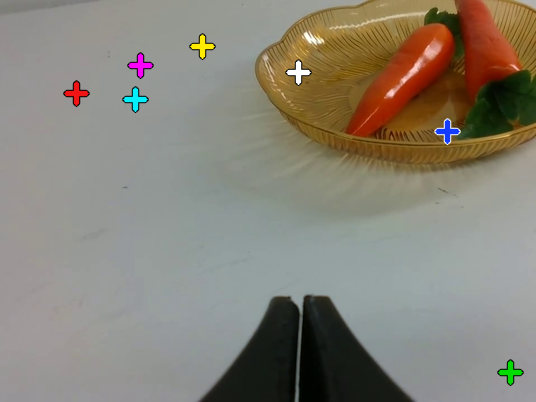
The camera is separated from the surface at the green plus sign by 22.7 cm.
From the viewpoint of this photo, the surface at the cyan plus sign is 47.0 cm away.
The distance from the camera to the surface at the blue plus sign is 36.8 cm.
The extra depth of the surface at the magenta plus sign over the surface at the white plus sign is 9.9 cm.
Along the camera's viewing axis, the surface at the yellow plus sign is 54.6 cm out.
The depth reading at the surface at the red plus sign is 49.4 cm.
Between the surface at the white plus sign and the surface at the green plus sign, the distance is 28.7 cm.
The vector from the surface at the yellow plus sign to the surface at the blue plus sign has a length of 29.3 cm.
